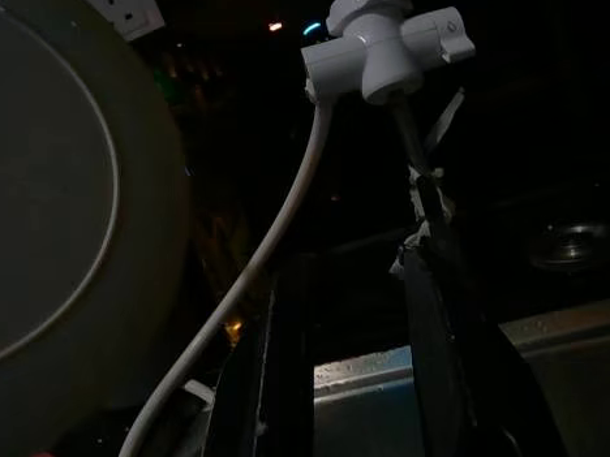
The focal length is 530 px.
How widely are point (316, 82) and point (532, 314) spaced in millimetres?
275

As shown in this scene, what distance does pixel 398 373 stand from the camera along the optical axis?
43.1 cm

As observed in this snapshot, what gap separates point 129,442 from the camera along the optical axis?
1.240ft

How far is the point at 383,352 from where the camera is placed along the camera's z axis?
446mm

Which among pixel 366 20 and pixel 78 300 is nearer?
pixel 78 300

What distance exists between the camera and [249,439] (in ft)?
0.216

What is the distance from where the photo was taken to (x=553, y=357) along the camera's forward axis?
0.395 m

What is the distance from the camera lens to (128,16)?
1.701 ft

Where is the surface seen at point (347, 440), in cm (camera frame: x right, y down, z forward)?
(3.6, 17.5, 44.4)

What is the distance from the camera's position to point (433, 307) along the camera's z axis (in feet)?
0.282

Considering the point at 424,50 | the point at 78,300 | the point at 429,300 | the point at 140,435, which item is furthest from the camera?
the point at 140,435

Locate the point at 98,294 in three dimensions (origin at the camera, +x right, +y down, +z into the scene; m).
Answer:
(-0.076, 0.024, 0.198)

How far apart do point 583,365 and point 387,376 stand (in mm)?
148

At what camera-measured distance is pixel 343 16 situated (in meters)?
0.261

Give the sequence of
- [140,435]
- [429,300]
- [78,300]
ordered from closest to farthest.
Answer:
[429,300] → [78,300] → [140,435]

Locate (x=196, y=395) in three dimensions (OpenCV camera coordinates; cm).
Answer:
(-9.6, 14.7, 47.8)

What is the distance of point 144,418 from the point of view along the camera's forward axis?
15.29 inches

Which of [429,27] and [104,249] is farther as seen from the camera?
[429,27]

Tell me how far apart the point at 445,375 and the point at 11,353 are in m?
0.162

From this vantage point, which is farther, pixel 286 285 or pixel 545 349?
pixel 545 349

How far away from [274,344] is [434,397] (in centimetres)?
2.5

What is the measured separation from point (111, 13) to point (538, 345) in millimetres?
499

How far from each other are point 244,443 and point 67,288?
14.6 cm
